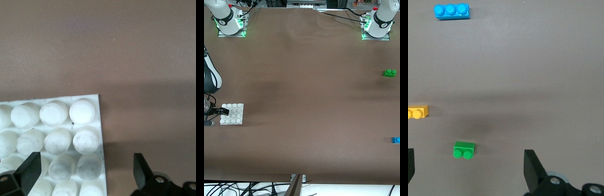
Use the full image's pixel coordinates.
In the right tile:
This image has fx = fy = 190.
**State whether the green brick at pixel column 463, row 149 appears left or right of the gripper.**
left

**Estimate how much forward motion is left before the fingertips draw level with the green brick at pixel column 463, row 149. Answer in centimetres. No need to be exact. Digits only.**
39

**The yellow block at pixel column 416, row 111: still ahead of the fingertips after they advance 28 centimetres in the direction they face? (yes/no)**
yes

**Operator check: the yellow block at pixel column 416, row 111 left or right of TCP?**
left

